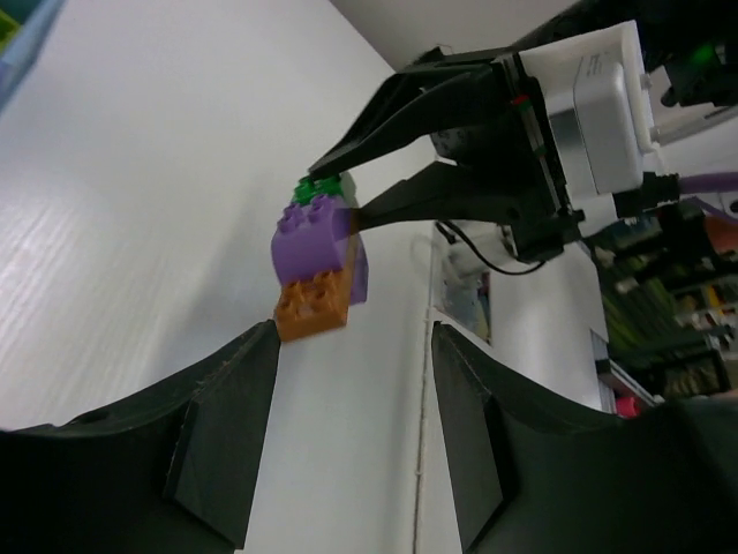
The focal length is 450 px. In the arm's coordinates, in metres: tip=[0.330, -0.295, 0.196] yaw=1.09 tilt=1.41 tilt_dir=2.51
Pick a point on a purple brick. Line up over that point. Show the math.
Purple brick: pixel (311, 237)
Where the gripper would land: (151, 416)
Offset right in the image ≈ 0.009 m
Offset up in the image ≈ 0.061 m
Image right, in the arm's axes = (cos(yaw), sin(yaw)) = (cos(1.09), sin(1.09)) = (0.462, 0.887)
Image up, in the arm's axes = (-sin(yaw), cos(yaw)) = (-0.887, 0.462)
Move = offset right * image right + offset up * image up = 0.009 * (0.462, 0.887) + 0.061 * (-0.887, 0.462) = (-0.050, 0.036) m
New position = tip + move = (0.330, -0.295) + (-0.050, 0.036) = (0.280, -0.259) m
Distance to move = sqrt((-0.050)^2 + 0.036^2) = 0.062 m
Already lined up (within 0.02 m)? 0.062 >= 0.02, so no
